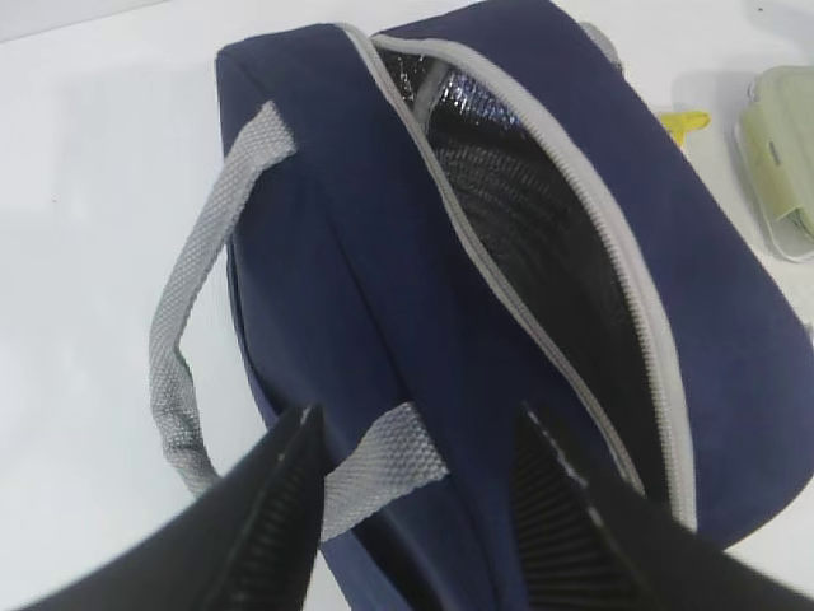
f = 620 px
(1) how much left or right till im lined up with the grey handle @ [380, 463]
Solution: 1.0 centimetres to the left
(2) From this vantage point, how far off is the grey handle @ [380, 463]?
Solution: 15.6 centimetres
